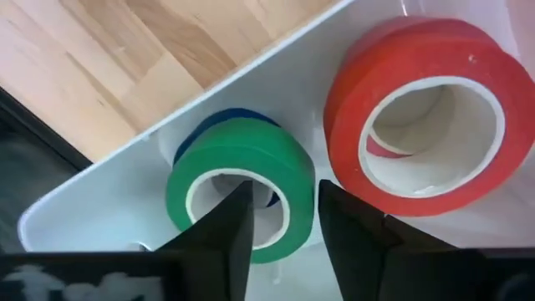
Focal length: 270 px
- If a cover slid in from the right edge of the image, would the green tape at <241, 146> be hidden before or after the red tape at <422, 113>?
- after
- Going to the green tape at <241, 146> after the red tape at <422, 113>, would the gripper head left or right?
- left
